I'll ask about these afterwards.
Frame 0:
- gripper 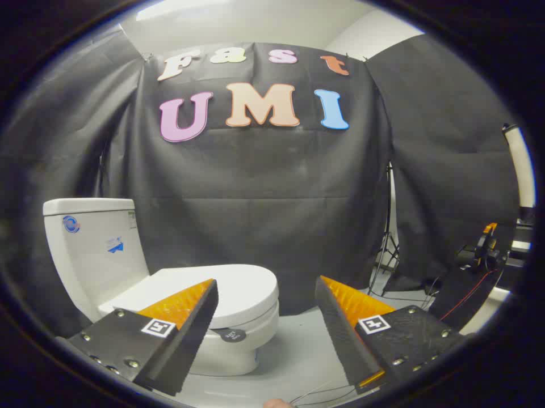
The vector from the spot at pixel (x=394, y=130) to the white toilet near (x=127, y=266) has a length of 1.56 m.
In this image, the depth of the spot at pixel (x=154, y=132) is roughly 0.73 m.
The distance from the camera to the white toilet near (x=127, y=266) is 0.43 m.
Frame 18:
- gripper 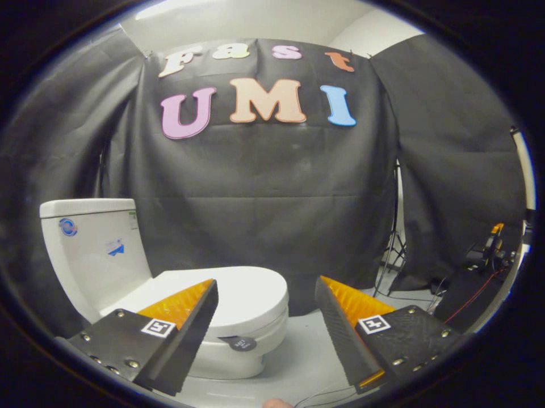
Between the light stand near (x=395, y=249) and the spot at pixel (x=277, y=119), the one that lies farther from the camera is the light stand near (x=395, y=249).
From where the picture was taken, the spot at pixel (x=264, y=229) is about 0.78 m away.
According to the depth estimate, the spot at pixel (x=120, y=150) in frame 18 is 0.61 m from the camera.
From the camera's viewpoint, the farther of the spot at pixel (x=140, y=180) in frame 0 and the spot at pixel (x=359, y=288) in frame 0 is the spot at pixel (x=359, y=288) in frame 0.
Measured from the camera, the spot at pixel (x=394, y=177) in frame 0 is 0.96 m away.
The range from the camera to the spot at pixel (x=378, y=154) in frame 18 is 0.86 m.
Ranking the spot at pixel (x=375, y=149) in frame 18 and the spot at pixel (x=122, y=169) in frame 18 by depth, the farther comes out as the spot at pixel (x=375, y=149) in frame 18.
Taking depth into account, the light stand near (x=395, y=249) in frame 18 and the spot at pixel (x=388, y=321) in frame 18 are 1.26 m apart.
